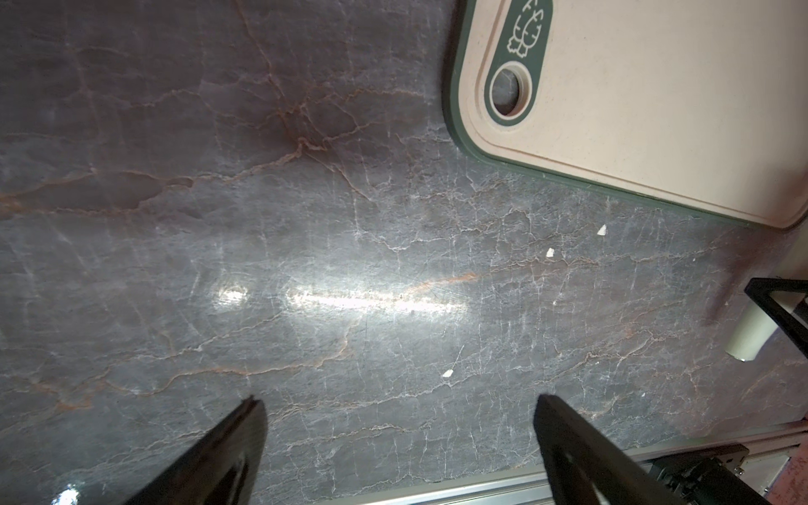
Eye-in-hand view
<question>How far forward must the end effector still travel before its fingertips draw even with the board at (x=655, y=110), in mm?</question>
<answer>Estimated 148 millimeters.</answer>
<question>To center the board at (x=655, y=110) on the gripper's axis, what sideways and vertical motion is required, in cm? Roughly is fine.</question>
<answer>It's 17 centimeters to the right and 8 centimeters up in the gripper's frame.</answer>
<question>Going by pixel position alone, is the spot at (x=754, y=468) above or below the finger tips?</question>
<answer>The spot at (x=754, y=468) appears below the finger tips in the picture.</answer>
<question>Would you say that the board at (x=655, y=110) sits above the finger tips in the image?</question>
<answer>Yes.</answer>
